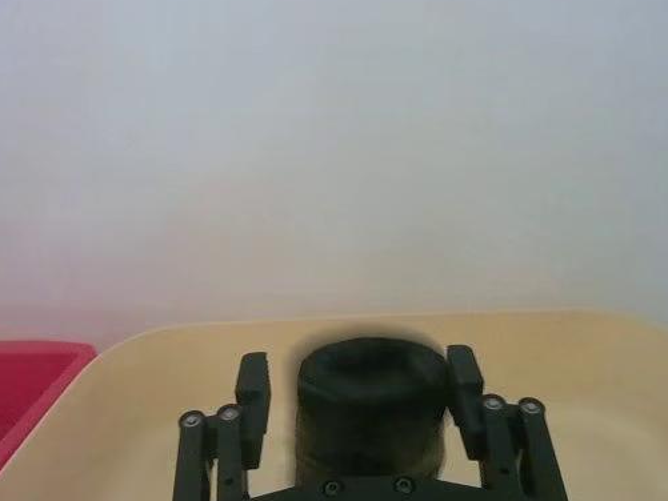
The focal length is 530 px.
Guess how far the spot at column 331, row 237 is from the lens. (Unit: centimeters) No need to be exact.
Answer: Around 37cm.
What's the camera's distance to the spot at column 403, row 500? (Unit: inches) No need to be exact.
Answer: Around 4in.
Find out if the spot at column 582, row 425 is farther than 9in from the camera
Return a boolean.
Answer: True
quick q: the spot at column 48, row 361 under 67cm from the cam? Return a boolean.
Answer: True
